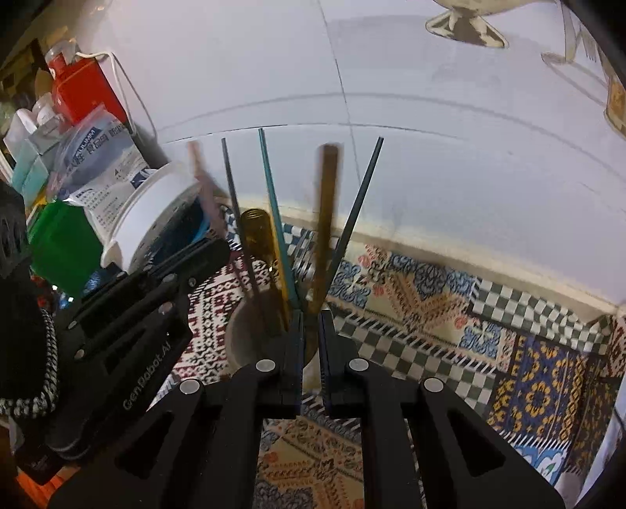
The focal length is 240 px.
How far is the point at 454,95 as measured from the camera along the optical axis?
0.379 feet

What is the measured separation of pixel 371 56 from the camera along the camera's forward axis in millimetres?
122

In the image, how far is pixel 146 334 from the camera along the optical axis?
7.1cm

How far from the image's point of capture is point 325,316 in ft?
0.37

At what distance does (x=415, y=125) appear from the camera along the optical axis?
154mm

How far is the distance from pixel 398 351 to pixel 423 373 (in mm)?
38

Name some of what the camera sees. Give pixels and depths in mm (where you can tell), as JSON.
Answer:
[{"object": "white lidded tub", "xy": [149, 219], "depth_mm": 245}, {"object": "blurred brown chopstick", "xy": [327, 219]}, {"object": "round pale holder cup", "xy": [239, 337], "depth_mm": 194}]

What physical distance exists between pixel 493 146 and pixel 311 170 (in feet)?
0.62

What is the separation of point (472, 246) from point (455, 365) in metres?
0.13

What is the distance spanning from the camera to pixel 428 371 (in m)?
0.21

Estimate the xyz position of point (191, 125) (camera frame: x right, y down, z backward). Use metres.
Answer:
(-0.163, -0.188, -0.275)

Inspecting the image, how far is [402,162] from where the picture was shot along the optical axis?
0.626 feet

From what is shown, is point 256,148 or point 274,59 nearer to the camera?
point 274,59

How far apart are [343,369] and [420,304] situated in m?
0.20

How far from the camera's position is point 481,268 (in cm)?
21.7

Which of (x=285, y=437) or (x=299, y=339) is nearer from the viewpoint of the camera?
(x=299, y=339)

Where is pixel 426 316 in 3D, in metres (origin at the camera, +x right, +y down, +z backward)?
(0.134, 0.065, -0.241)

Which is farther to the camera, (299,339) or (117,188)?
(117,188)
